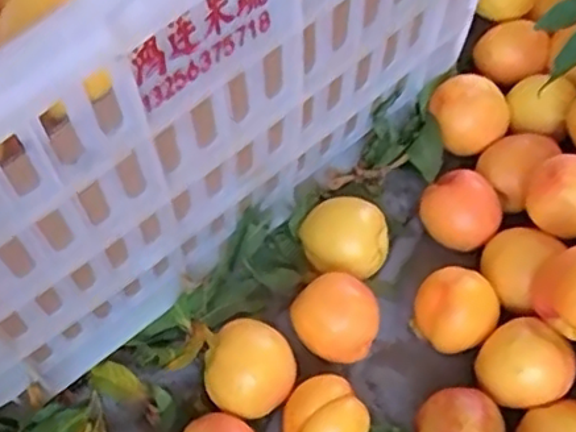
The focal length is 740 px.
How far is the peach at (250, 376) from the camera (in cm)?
52.8
